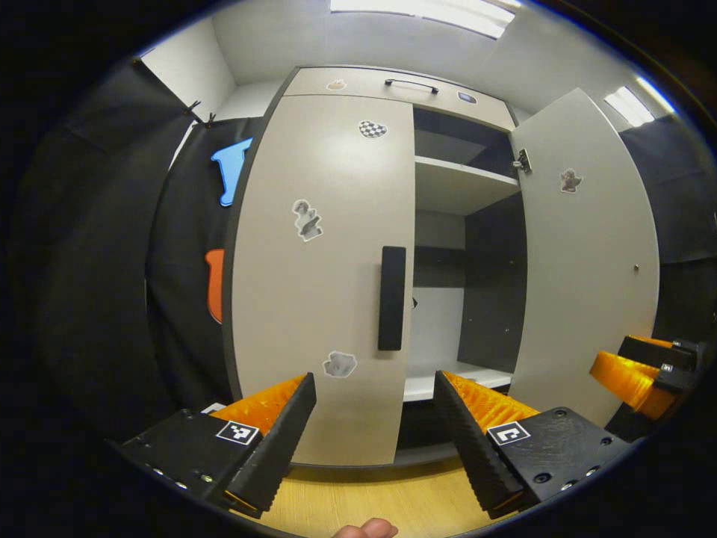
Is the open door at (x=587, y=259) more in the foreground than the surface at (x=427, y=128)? yes
